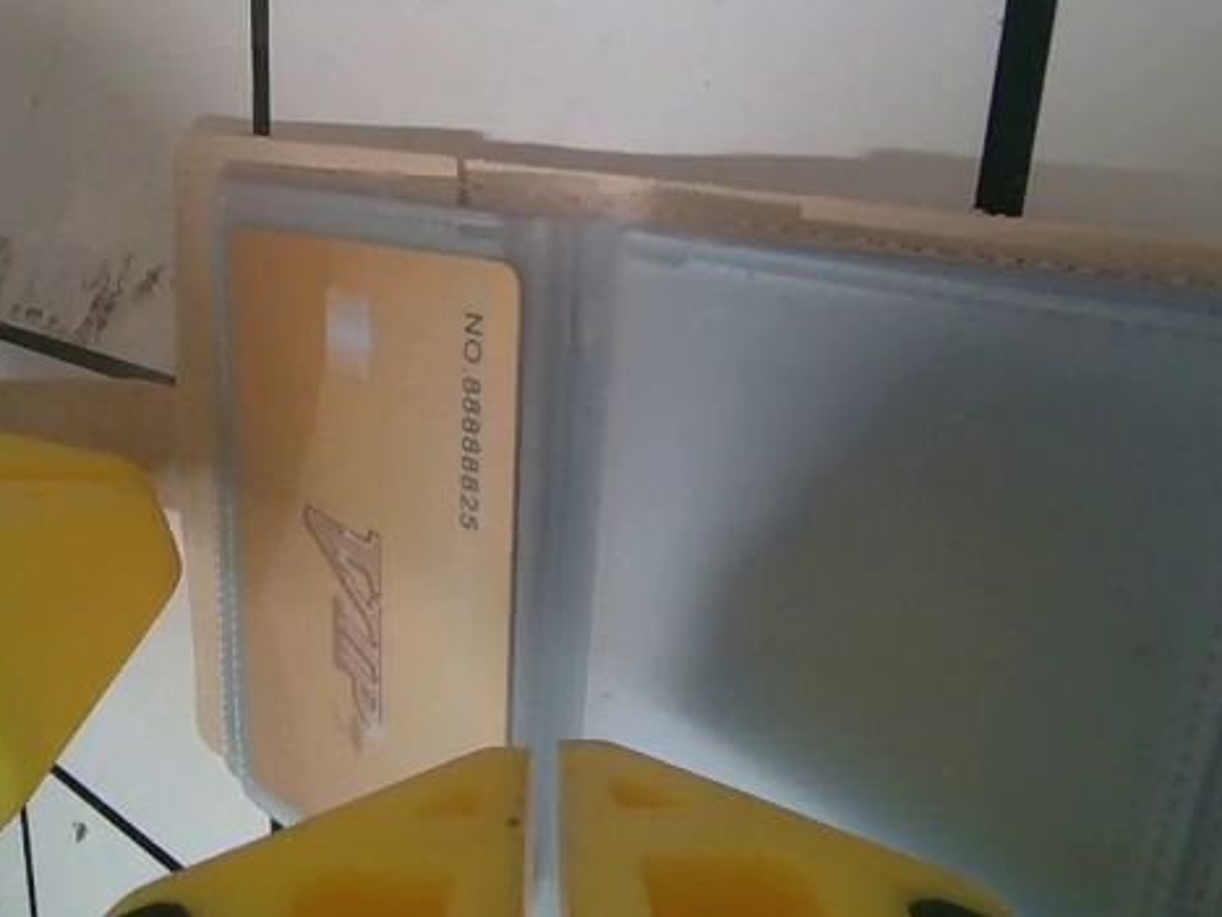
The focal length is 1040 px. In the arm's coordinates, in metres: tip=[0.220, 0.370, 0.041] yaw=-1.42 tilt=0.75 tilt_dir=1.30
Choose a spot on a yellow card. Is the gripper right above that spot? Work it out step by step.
Yellow card: at (377, 353)
Going straight down, the gripper lands at: (673, 713)
Offset right in the picture ≈ -0.040 m
Offset up in the picture ≈ 0.035 m
Picture right, in the arm's axes = (cos(yaw), sin(yaw)) = (cos(-1.42), sin(-1.42)) = (0.150, -0.989)
Picture up, in the arm's axes = (-sin(yaw), cos(yaw)) = (0.989, 0.150)
Move = offset right · picture right + offset up · picture up = -0.040 · (0.150, -0.989) + 0.035 · (0.989, 0.150) = (0.029, 0.045) m
Goal = tip + move = (0.220, 0.370) + (0.029, 0.045) = (0.249, 0.415) m
Distance to move = √(0.029² + 0.045²) = 0.054 m
Lined up (within 0.02 m)? 0.054 ≥ 0.02, so no
